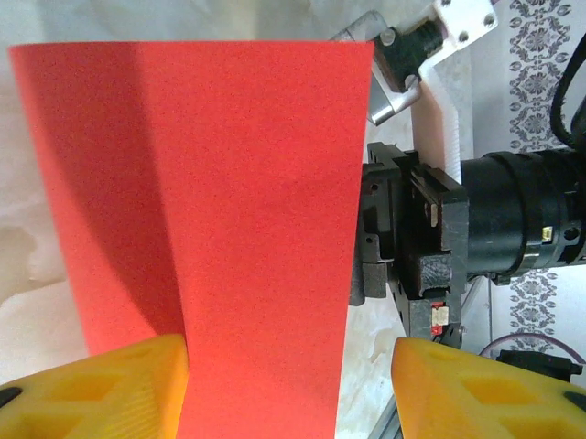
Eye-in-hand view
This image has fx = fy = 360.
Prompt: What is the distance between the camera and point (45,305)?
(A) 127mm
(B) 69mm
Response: (A) 127mm

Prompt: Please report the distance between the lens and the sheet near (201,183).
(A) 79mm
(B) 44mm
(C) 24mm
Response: (A) 79mm

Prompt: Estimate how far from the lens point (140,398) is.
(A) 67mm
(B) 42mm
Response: (A) 67mm

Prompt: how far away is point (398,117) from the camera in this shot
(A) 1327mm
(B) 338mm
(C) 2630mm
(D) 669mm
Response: (B) 338mm

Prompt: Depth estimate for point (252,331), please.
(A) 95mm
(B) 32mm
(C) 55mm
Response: (A) 95mm

